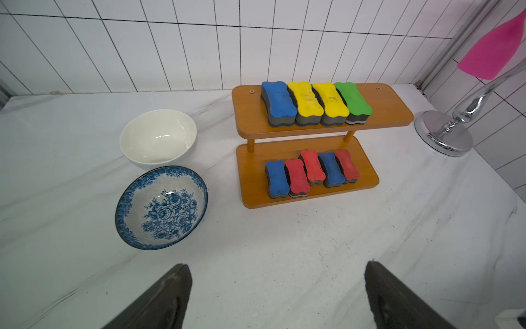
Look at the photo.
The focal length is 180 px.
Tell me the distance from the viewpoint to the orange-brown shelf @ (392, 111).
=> 0.305m.
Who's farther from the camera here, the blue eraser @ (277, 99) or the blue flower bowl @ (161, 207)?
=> The blue flower bowl.
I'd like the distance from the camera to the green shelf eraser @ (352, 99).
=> 0.276m.
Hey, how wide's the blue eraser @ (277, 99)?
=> 0.037m.
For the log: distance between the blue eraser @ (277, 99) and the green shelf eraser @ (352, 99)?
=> 0.117m.
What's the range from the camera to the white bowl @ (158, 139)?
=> 0.358m.
